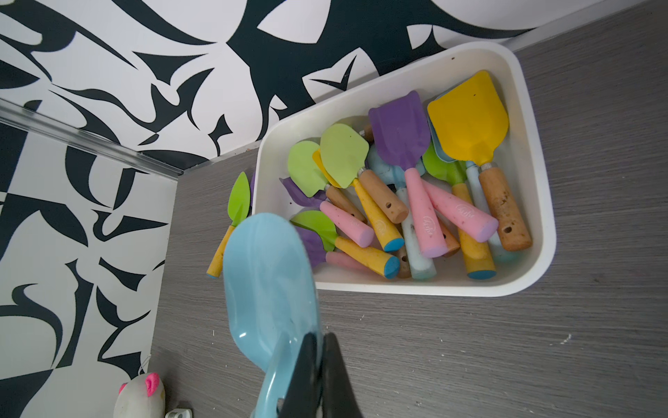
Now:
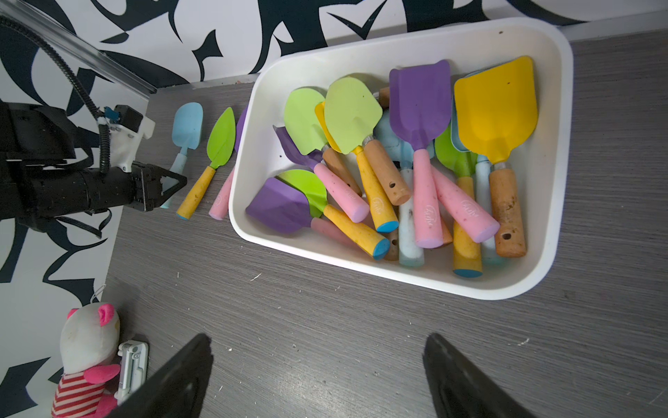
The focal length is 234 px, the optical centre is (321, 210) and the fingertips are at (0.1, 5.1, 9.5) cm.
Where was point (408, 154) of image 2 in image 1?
[400, 176]
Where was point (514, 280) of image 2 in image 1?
[525, 270]
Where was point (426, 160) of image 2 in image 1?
[416, 177]
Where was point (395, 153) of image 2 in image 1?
[389, 177]
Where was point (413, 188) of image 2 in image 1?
[410, 204]
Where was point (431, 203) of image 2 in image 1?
[427, 213]
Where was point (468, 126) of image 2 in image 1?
[448, 139]
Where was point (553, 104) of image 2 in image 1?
[516, 104]
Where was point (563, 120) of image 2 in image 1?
[527, 116]
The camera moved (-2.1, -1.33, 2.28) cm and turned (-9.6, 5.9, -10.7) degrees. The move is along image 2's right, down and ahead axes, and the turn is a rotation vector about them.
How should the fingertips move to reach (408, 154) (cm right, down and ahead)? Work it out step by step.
In image 1: (400, 176)
Lens distortion: small
Without the rotation = (400, 176) rotated by (9.6, -5.9, 10.7) degrees = (385, 150)
Shift in x = 385 - 408 = -23 px
Pixels from centre = 385 - 321 = 64 px
Depth = (focal length * move right - pixels from centre * move ahead) / shift = (234 * (-2.1) - 64 * 2.28) / (-23) = (-491.4 - 145.92) / (-23) = -637.32 / (-23) = 27.7 cm
Right of the camera ~ 10.3 cm
Down from the camera ~ -6.2 cm
From the fingertips = (right, down, depth) - fingertips = (10.3, -6.2, 27.7) - (0.1, 5.1, 9.5) = (10.2, -11.3, 18.2) cm
Between the fingers? no
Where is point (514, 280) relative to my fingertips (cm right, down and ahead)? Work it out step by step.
In image 1: (525, 270)
Lens distortion: small
Without the rotation = (525, 270) rotated by (9.6, -5.9, 10.7) degrees = (470, 257)
Shift in x = 470 - 514 = -44 px
Pixels from centre = 470 - 321 = 149 px
Depth = (focal length * move right - pixels from centre * move ahead) / shift = (234 * (-2.1) - 149 * 2.28) / (-44) = (-491.4 - 339.72) / (-44) = -831.12 / (-44) = 18.9 cm
Right of the camera ~ 15.7 cm
Down from the camera ~ 5.3 cm
From the fingertips = (right, down, depth) - fingertips = (15.7, 5.3, 18.9) - (0.1, 5.1, 9.5) = (15.6, 0.2, 9.4) cm
Between the fingers? no
